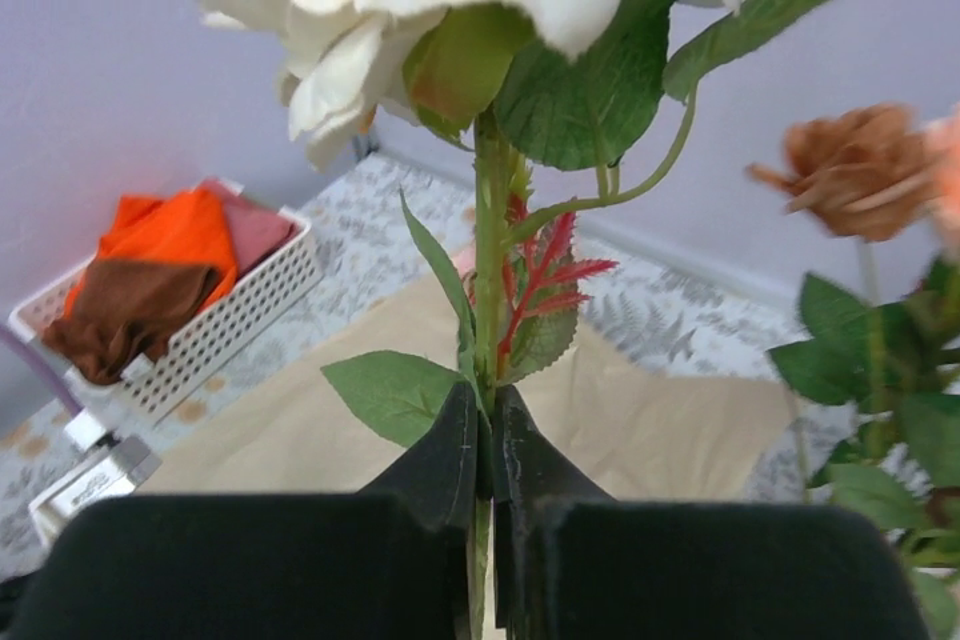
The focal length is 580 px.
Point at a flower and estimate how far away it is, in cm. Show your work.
Position in the image: (860, 180)
Edges: (828, 119), (856, 234)
Span in the image = sqrt((856 - 828)**2 + (234 - 119)**2) = 118 px
Physical span ~ 3.6 cm
Distance = focal length * physical span / span in the image = 580 * 3.6 / 118 = 17.7 cm
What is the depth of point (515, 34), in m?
0.087
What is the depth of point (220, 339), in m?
0.652
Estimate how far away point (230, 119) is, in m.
0.762
